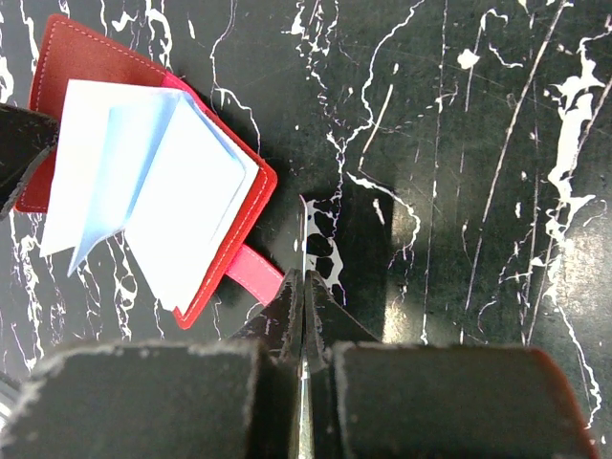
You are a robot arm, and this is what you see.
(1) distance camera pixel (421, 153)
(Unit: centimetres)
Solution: 14.7 centimetres.
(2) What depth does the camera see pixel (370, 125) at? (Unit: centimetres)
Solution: 15.5 centimetres.
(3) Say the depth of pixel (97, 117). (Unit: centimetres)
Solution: 15.4 centimetres.
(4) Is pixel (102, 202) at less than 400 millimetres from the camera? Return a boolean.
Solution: True
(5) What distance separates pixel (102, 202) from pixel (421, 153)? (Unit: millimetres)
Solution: 150 millimetres.
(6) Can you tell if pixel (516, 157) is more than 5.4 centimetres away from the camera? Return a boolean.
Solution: True
